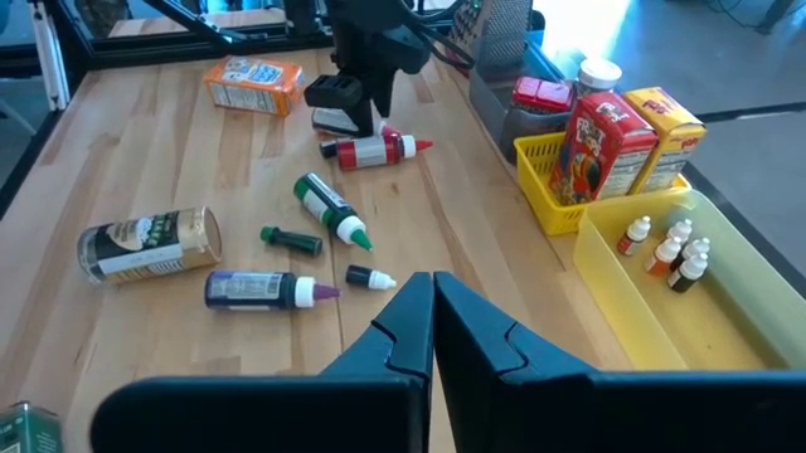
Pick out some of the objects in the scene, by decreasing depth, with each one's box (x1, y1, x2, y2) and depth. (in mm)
orange box: [204, 57, 305, 116], 562 mm
yellow plastic basket: [514, 132, 690, 235], 474 mm
red food box: [513, 77, 573, 113], 465 mm
small green bottle: [293, 172, 373, 250], 432 mm
small green bottle: [259, 226, 322, 257], 414 mm
small white-capped bottle: [616, 216, 651, 255], 399 mm
small white-capped bottle: [645, 237, 681, 276], 392 mm
small white-capped bottle: [666, 219, 693, 244], 389 mm
brown cylindrical container: [78, 206, 222, 283], 376 mm
small white-capped bottle: [670, 238, 710, 272], 375 mm
red food box: [549, 92, 657, 205], 372 mm
small white-capped bottle: [667, 253, 708, 293], 371 mm
yellow plastic tray: [573, 190, 806, 370], 361 mm

